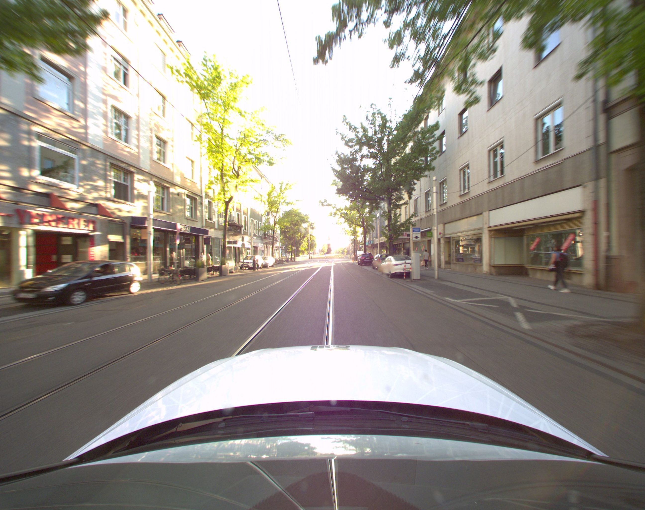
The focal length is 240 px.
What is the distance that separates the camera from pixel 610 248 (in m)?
7.97

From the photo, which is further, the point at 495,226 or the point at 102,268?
the point at 495,226

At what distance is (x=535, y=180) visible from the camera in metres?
11.0

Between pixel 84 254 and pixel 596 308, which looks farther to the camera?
pixel 84 254

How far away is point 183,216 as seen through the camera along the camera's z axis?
2230cm

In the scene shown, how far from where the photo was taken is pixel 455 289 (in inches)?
399

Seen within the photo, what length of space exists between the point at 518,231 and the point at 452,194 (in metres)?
5.93

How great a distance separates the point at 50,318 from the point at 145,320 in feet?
9.86

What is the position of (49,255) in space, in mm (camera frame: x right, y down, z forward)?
(-15769, 135, 13711)

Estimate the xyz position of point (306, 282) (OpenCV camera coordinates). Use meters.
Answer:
(-1.17, 1.61, 13.69)

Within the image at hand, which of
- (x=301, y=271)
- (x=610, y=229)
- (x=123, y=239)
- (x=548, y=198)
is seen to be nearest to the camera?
(x=610, y=229)

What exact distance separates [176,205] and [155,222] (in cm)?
447

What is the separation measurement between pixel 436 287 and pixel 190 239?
23.8 m

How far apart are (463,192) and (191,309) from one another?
18156 mm

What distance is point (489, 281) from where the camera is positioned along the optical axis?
11.6 meters

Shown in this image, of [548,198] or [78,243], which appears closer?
[548,198]

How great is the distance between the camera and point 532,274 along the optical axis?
1218 centimetres

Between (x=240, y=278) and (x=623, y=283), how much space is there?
58.1ft

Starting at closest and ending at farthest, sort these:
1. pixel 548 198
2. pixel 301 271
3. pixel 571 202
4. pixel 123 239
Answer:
pixel 571 202 → pixel 548 198 → pixel 123 239 → pixel 301 271

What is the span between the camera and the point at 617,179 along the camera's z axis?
7826mm

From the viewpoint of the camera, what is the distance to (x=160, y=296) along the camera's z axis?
9.67 metres

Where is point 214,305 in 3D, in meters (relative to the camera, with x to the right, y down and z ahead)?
(-3.53, 1.60, 7.55)

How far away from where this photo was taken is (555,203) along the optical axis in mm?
10039
